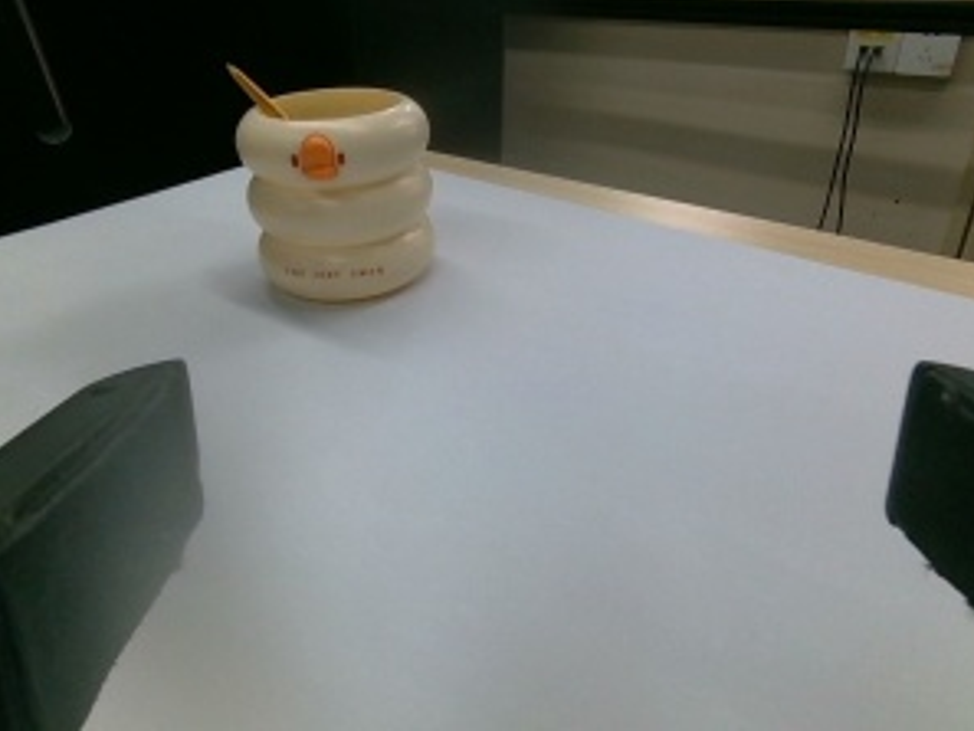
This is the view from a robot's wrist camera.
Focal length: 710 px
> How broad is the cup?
Probably around 9.8 cm.
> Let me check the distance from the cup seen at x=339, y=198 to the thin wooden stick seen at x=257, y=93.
About 8.2 cm, straight-line.
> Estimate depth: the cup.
About 35.8 cm.
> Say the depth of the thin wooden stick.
Approximately 38.2 cm.
